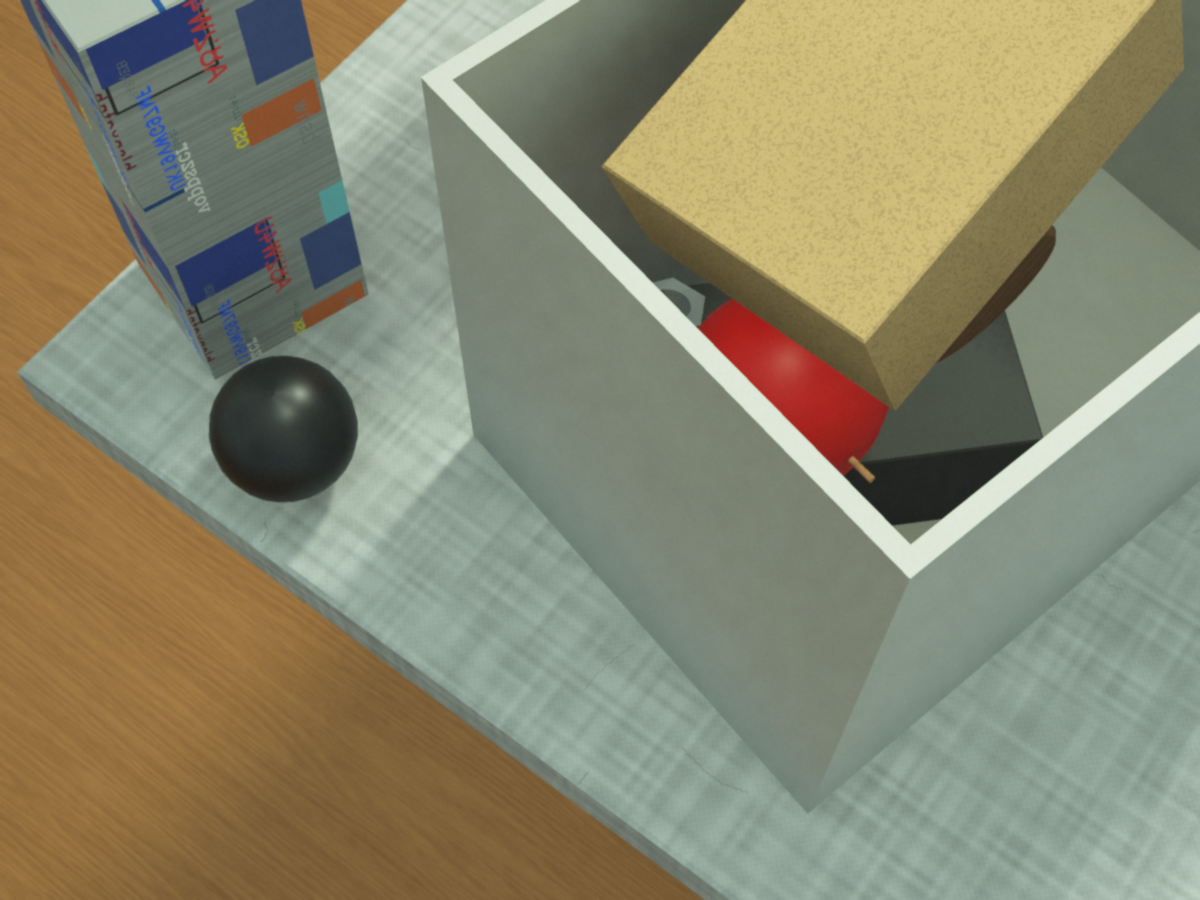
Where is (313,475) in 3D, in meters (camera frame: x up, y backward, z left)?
(-0.010, -0.618, 0.108)

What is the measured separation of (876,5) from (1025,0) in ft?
0.14

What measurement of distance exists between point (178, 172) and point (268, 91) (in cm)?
4.2

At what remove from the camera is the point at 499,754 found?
4.534ft

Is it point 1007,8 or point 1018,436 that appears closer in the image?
point 1007,8

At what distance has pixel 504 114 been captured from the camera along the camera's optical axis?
501mm

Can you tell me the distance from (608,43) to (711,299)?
0.446 ft

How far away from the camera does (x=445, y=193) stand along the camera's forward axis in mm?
514

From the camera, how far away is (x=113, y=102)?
0.52 m

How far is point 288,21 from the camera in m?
0.54

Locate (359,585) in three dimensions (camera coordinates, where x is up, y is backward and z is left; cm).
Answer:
(-5.2, -63.6, 9.3)

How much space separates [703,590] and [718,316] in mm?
90

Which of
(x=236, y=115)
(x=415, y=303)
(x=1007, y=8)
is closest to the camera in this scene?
(x=1007, y=8)

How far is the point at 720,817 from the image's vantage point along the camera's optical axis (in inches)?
23.41

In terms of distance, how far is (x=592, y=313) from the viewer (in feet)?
1.54

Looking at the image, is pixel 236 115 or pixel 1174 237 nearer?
pixel 236 115

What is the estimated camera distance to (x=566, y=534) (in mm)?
639

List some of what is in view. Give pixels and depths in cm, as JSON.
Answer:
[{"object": "ball", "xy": [283, 429], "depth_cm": 60.7}]
